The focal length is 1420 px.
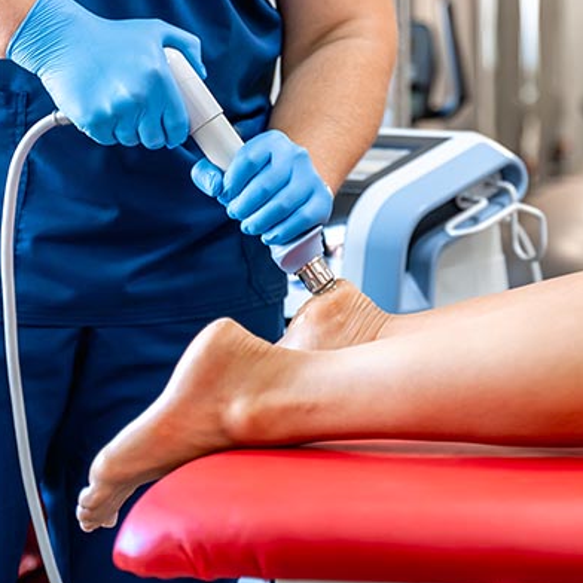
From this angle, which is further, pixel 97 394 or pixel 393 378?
pixel 97 394

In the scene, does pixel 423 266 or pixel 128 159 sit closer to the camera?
pixel 128 159

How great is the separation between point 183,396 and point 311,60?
0.59 metres

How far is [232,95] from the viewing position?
1414mm

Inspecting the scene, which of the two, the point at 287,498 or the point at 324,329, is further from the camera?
the point at 324,329

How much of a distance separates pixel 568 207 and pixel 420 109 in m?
0.73

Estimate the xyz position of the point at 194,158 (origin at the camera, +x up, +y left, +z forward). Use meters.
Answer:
(0.13, 0.09, 1.39)

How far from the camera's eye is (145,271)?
1.36m

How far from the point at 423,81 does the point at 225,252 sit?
2.14 meters

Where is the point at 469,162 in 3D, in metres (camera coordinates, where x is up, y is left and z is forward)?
(0.16, -0.22, 1.80)

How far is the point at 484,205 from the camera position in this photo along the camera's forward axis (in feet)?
5.90

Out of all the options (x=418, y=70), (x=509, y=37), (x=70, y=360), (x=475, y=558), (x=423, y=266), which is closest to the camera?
(x=475, y=558)

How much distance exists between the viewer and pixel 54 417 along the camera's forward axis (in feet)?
4.43

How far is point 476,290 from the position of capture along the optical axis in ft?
6.34

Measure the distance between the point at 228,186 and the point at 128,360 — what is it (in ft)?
0.87

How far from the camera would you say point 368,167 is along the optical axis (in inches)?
72.4

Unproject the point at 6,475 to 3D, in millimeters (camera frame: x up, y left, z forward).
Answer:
(-170, 264, 1325)

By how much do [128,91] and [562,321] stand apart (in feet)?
1.23

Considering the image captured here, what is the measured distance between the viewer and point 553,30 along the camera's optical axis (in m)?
6.96

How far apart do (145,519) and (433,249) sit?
2.99 feet

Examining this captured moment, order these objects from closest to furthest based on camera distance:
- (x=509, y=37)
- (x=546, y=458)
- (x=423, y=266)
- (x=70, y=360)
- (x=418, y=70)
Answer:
1. (x=546, y=458)
2. (x=70, y=360)
3. (x=423, y=266)
4. (x=418, y=70)
5. (x=509, y=37)

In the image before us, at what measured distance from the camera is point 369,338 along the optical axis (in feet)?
3.96

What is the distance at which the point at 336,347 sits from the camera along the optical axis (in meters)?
1.19
